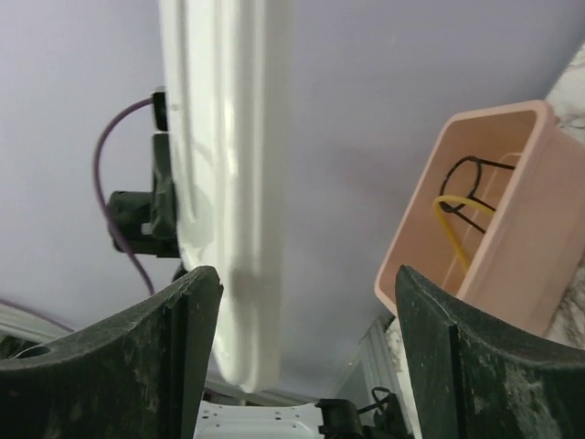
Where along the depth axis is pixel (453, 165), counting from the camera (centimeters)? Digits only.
57.1
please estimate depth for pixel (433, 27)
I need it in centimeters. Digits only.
61.3
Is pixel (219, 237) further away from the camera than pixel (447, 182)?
no
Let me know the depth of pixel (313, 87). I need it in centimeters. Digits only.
65.7
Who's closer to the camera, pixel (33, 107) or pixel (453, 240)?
pixel (453, 240)
